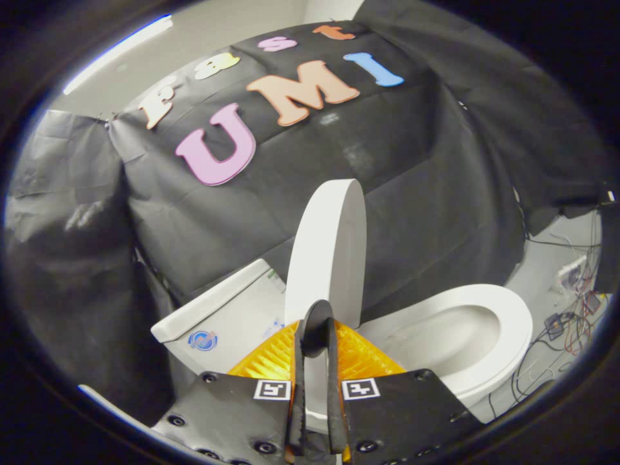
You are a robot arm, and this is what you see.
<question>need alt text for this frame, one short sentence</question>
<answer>A gripper faces a white toilet with its lid up in front of black cloth and colourful letters.</answer>
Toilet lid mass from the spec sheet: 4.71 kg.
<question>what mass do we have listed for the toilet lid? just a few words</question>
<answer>4.71 kg</answer>
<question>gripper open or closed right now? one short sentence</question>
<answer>The gripper looks closed or nearly closed.</answer>
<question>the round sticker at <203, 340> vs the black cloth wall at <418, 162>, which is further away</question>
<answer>The black cloth wall</answer>
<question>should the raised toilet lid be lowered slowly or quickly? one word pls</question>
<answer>Slowly</answer>
